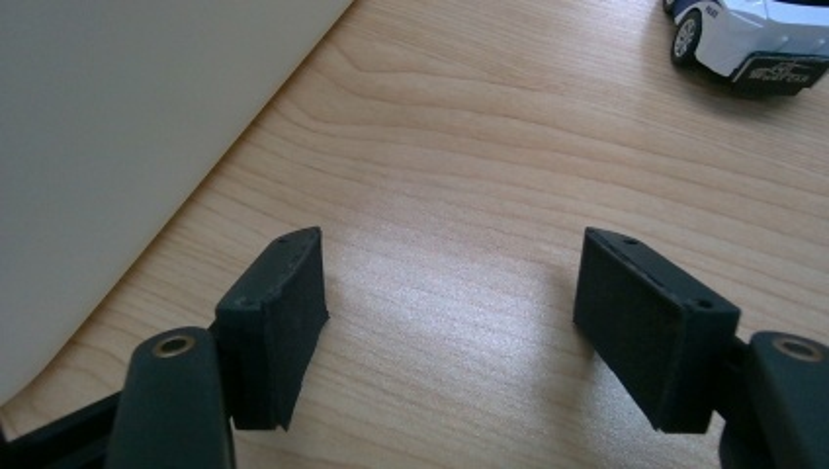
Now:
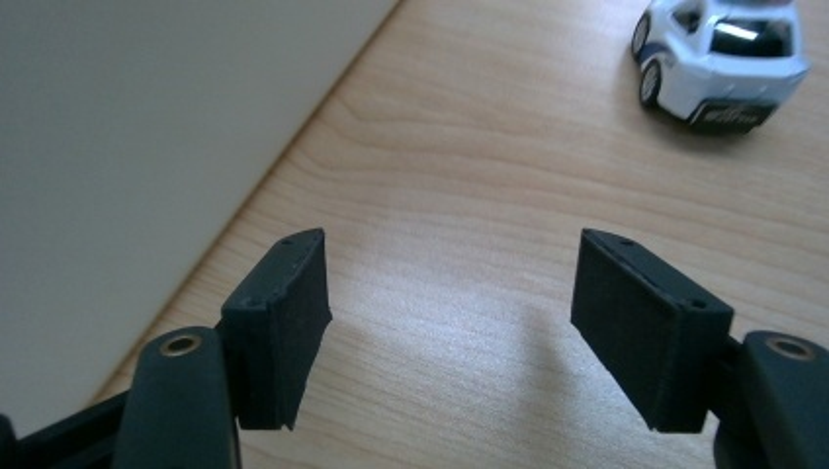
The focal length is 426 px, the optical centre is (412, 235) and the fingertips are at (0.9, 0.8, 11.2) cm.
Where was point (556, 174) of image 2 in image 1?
[577, 136]
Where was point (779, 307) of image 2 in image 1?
[824, 290]
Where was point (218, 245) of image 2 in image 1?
[192, 202]
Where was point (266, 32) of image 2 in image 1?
out of view
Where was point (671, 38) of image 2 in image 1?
out of view
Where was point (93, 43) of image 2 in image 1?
out of view
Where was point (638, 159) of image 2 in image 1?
[668, 122]
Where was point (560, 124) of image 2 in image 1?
[582, 81]
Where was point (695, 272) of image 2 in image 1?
[729, 249]
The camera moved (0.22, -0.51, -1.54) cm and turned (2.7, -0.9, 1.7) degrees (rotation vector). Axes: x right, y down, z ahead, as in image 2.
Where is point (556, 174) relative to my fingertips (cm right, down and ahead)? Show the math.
In image 1: (577, 136)
Lens distortion: small
With the camera's turn undone = (577, 136) rotated by (-2.7, 0.9, -1.7) degrees = (580, 151)
Disparity in x = 580 - 556 = 24 px
Pixels from centre = 580 - 412 = 168 px
Depth = (focal length * move right - pixels from centre * move ahead) / disparity = (426 * 0.22 - 168 * (-1.54)) / 24 = (93.72 - (-258.72)) / 24 = 352.44 / 24 = 14.7 cm
Right of the camera = (x - centre x) * depth / focal length = (556 - 412) * 14.7 / 426 = 5.0 cm
Down from the camera = (y - centre y) * depth / focal length = (174 - 235) * 14.7 / 426 = -2.1 cm
From the fingertips = (right, down, depth) - fingertips = (5.0, -2.1, 14.7) - (0.9, 0.8, 11.2) = (4.1, -2.9, 3.5) cm
Between the fingers? no
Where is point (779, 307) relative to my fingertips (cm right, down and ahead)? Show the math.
In image 1: (824, 290)
Lens distortion: small
With the camera's turn undone = (824, 290) rotated by (-2.7, 0.9, -1.7) degrees = (842, 299)
Disparity in x = 842 - 779 = 63 px
Pixels from centre = 842 - 412 = 430 px
Depth = (focal length * move right - pixels from centre * move ahead) / disparity = (426 * 0.22 - 430 * (-1.54)) / 63 = (93.72 - (-662.2)) / 63 = 755.92 / 63 = 12.0 cm
Right of the camera = (x - centre x) * depth / focal length = (779 - 412) * 12.0 / 426 = 10.3 cm
Down from the camera = (y - centre y) * depth / focal length = (307 - 235) * 12.0 / 426 = 2.0 cm
From the fingertips = (right, down, depth) - fingertips = (10.3, 2.0, 12.0) - (0.9, 0.8, 11.2) = (9.4, 1.2, 0.8) cm
Between the fingers? no
